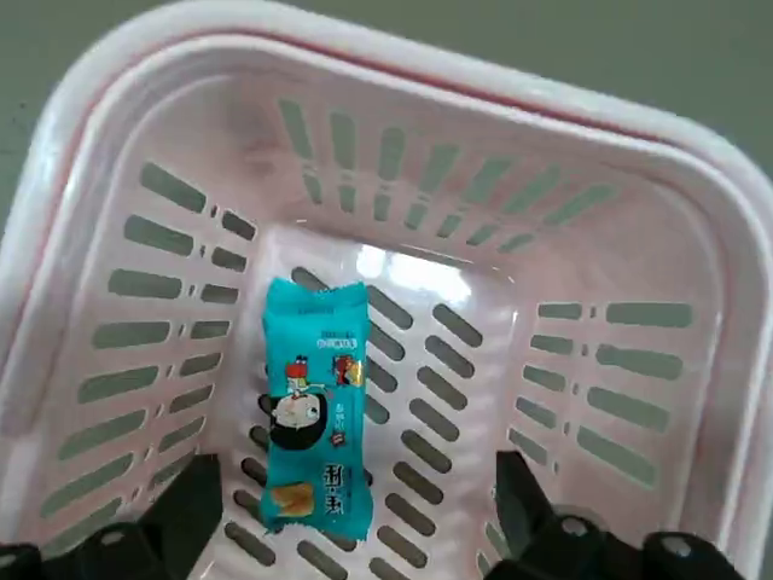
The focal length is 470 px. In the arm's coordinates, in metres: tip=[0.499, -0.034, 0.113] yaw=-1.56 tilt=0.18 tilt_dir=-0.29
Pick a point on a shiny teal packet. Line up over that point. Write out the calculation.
Shiny teal packet: pixel (318, 399)
Where the gripper would land: (363, 411)
Gap right in the picture ≈ -0.022 m
Gap up in the picture ≈ 0.007 m
Picture right, in the arm's axes = (cos(yaw), sin(yaw)) = (cos(-1.56), sin(-1.56)) = (0.011, -1.000)
Picture up, in the arm's axes = (-sin(yaw), cos(yaw)) = (1.000, 0.011)
Move = gap right · picture right + gap up · picture up = -0.022 · (0.011, -1.000) + 0.007 · (1.000, 0.011) = (0.007, 0.022) m
Target = tip + move = (0.499, -0.034) + (0.007, 0.022) = (0.506, -0.012) m
Distance to move = √(0.007² + 0.022²) = 0.023 m
Already lined up (within 0.02 m)? 0.023 ≥ 0.02, so no
